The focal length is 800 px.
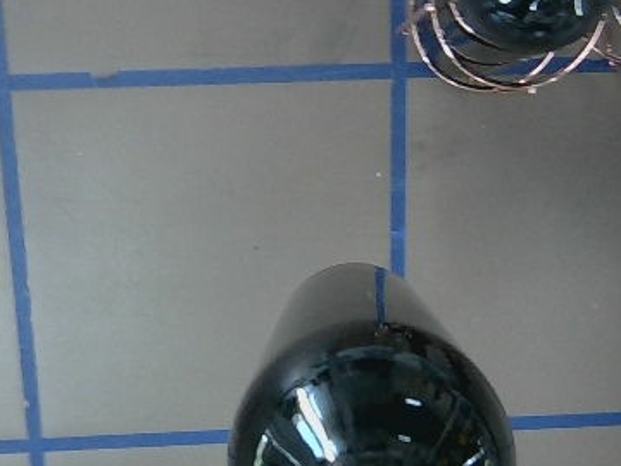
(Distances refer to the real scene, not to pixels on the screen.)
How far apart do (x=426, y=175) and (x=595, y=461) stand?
0.235m

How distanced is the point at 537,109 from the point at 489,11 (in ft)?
0.590

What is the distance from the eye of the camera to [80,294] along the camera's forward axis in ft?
1.699

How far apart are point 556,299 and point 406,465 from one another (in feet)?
1.263

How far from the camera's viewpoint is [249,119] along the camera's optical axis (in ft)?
1.645

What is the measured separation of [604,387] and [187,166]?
316 mm

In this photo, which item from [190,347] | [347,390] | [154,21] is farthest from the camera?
[190,347]

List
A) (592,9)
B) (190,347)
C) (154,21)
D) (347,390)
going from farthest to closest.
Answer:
(190,347), (154,21), (592,9), (347,390)

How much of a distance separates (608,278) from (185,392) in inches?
11.45

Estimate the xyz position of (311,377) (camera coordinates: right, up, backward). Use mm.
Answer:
(0, -34, -188)

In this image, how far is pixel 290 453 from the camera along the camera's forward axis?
0.178 metres

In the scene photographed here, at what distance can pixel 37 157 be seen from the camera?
503 mm

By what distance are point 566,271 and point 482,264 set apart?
0.186 feet

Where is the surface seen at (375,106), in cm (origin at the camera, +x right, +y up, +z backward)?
(4.0, 7.9, -50.1)

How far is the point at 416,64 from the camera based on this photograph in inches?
19.59

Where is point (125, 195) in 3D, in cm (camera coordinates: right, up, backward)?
(-11.7, 2.3, -50.8)

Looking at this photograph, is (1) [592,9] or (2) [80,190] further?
(2) [80,190]

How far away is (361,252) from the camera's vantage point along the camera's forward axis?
0.516 m

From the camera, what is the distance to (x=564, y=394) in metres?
0.535

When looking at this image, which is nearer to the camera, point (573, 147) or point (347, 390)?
point (347, 390)

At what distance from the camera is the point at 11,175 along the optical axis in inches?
19.87

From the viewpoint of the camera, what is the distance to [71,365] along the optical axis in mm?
525

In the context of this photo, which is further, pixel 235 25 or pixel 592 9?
pixel 235 25
